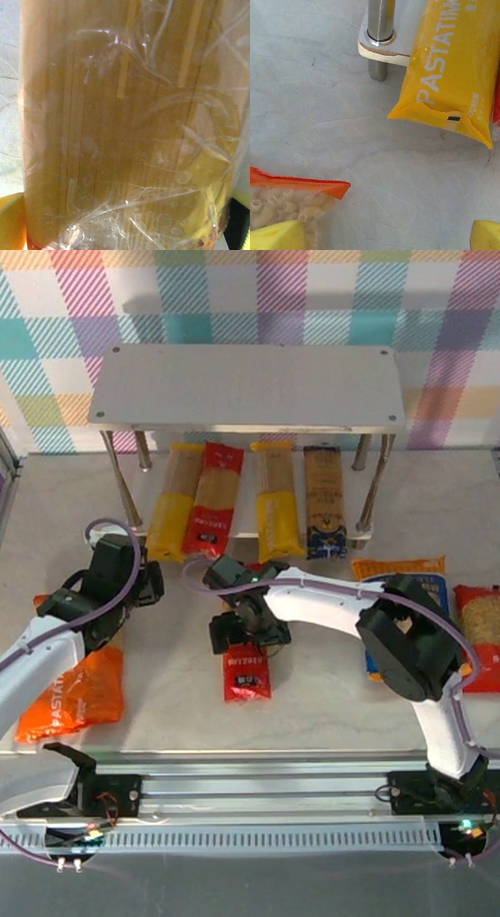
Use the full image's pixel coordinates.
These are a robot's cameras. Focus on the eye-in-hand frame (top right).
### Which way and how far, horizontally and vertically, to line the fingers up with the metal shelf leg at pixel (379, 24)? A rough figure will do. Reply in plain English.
Aiming the tool tip at the metal shelf leg at pixel (379, 24) without moving forward requires 6mm left and 72mm up.

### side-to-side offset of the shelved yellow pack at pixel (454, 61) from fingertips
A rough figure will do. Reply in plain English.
Centering the tool tip on the shelved yellow pack at pixel (454, 61) calls for a sideways translation of 54mm right.

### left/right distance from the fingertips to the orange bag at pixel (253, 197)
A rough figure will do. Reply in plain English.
The left-right offset of the orange bag at pixel (253, 197) with respect to the end effector is 110mm left.

